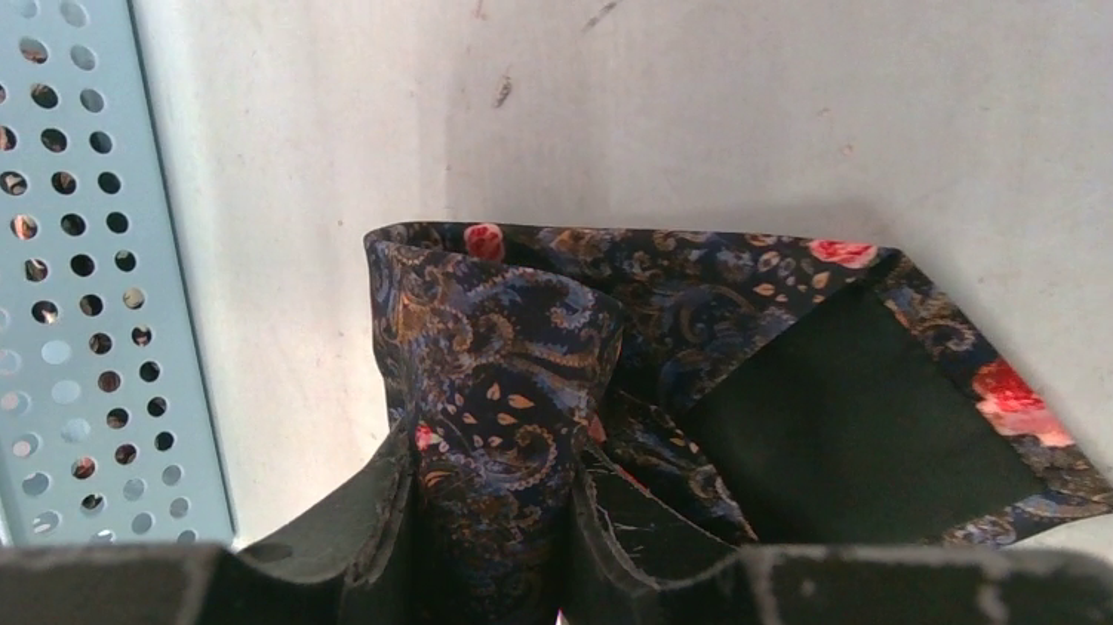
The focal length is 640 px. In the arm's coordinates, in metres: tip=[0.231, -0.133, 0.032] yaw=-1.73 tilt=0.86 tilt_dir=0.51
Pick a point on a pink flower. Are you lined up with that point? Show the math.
Pink flower: at (1012, 406)
Going straight down, the gripper lands at: (558, 402)
Error right in the image ≈ 0.095 m
Error up in the image ≈ 0.018 m
Image right, in the arm's axes = (cos(yaw), sin(yaw)) = (cos(-1.73), sin(-1.73)) = (-0.159, -0.987)
Image up, in the arm's axes = (-sin(yaw), cos(yaw)) = (0.987, -0.159)
Move = error right × image right + error up × image up = 0.095 × (-0.159, -0.987) + 0.018 × (0.987, -0.159) = (0.003, -0.097) m
Goal = tip + move = (0.231, -0.133) + (0.003, -0.097) = (0.234, -0.230) m
Distance to move = √(0.003² + (-0.097)²) = 0.097 m
Lined up (within 0.02 m)? 0.097 ≥ 0.02, so no
